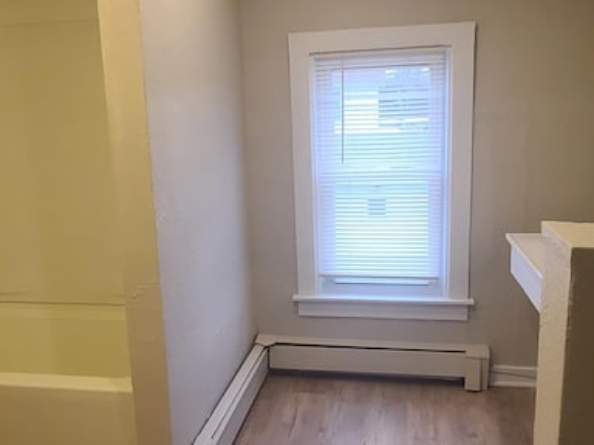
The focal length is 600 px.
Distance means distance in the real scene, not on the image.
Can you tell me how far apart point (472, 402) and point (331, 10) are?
1.99m

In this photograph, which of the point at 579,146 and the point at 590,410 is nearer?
the point at 590,410

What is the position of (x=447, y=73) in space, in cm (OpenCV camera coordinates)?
(70, -70, 281)

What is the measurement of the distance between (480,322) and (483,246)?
396 millimetres

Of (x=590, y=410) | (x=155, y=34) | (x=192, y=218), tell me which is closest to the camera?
(x=590, y=410)

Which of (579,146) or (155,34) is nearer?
(155,34)

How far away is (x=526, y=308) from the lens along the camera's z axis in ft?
9.75

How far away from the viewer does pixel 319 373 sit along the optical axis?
3.20 m

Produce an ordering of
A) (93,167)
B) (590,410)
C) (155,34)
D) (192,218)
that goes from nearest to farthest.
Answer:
(590,410)
(155,34)
(192,218)
(93,167)

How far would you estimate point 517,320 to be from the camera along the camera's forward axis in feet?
9.83

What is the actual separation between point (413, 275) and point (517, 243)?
0.64m

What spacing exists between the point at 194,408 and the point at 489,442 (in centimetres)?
126

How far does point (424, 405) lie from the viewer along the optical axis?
9.38ft

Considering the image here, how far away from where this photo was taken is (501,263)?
9.67ft

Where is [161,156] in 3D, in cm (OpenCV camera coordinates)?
(-44, -21, 194)

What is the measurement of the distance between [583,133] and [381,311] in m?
1.28

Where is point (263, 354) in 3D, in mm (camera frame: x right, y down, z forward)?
(-173, 688, 3113)

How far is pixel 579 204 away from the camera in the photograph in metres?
2.82

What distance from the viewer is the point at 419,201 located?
2.97 m

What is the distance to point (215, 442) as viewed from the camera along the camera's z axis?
232 centimetres

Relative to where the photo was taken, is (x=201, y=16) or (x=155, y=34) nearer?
(x=155, y=34)

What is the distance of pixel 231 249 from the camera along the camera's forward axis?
2782mm

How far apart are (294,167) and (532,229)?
1190 millimetres
